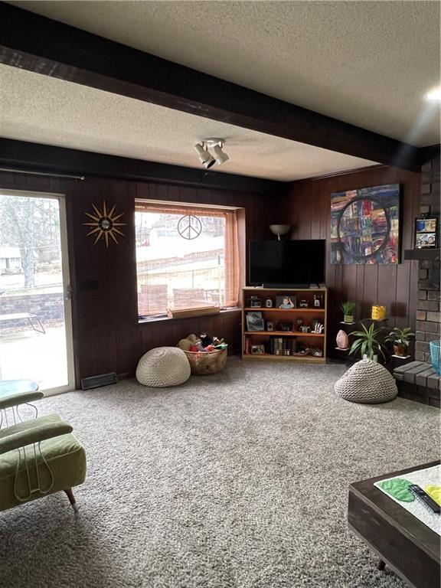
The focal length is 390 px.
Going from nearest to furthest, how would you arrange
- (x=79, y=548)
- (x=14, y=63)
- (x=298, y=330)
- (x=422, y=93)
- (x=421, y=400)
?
(x=14, y=63), (x=79, y=548), (x=422, y=93), (x=421, y=400), (x=298, y=330)

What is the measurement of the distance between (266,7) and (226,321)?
159 inches

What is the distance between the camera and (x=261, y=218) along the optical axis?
5504mm

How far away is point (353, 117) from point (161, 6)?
1783mm

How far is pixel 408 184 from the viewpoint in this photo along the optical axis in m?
4.14

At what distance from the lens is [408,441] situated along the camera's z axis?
2.87 m

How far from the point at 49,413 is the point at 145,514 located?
68.8 inches

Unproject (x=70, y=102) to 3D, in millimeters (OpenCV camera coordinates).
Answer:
(-957, -1221, 2482)

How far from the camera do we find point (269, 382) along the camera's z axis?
13.9 ft

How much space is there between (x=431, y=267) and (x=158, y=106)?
2979 millimetres

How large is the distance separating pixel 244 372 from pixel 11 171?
3.18 metres

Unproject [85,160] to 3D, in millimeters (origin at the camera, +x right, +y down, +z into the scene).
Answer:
(-1308, -1294, 3760)

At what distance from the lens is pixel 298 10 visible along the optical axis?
1.52 m

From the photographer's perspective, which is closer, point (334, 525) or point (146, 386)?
point (334, 525)

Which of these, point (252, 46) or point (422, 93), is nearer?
point (252, 46)

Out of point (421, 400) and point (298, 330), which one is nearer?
point (421, 400)

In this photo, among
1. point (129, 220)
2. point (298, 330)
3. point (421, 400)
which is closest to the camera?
point (421, 400)

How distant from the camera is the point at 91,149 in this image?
3707 mm

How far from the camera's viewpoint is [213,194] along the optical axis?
5004mm

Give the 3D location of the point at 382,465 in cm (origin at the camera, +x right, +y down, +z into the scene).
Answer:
(107, 113, 255)

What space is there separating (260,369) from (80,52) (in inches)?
149

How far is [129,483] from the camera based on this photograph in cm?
242

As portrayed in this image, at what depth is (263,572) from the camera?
1.75 m
